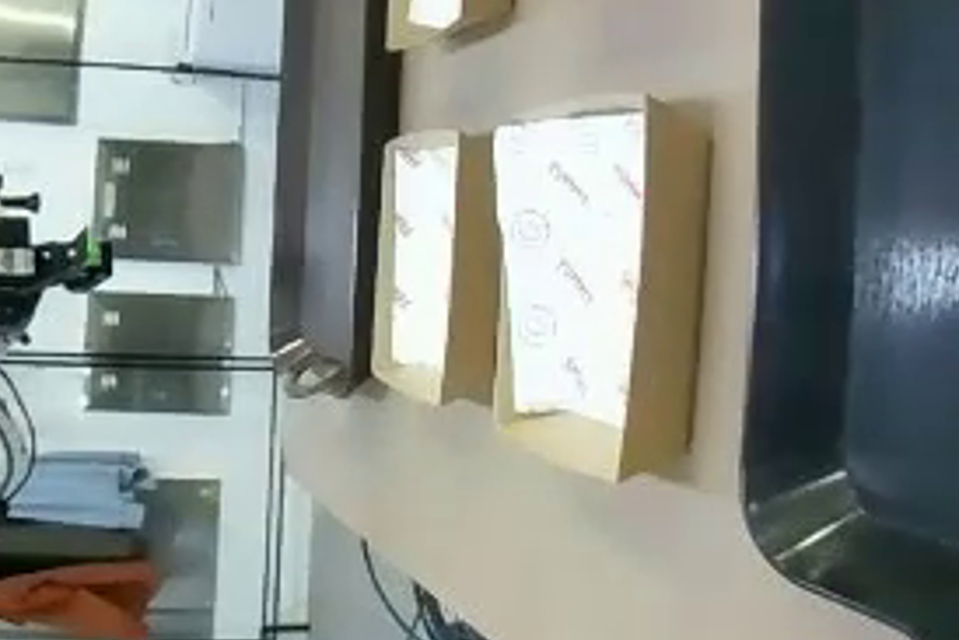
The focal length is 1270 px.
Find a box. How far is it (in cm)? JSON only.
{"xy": [603, 323], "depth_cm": 48.9}
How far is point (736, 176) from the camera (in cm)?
43.0
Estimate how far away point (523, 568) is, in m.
0.610
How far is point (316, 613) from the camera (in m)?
4.313
